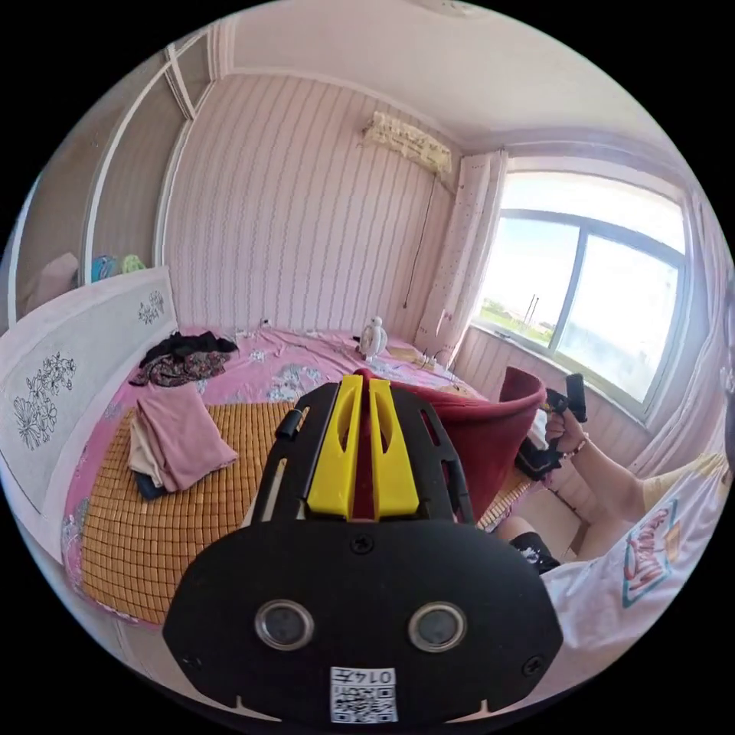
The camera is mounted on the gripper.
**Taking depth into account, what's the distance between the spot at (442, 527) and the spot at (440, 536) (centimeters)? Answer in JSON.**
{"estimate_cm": 0.3}

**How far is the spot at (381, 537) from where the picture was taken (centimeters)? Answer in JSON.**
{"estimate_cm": 4.8}

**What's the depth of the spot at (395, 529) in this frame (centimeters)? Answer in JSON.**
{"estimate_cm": 5.0}

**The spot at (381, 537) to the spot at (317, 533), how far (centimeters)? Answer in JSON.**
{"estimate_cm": 1.7}

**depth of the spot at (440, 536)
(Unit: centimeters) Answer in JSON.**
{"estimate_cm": 4.7}

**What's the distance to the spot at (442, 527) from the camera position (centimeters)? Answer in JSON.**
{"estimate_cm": 5.0}

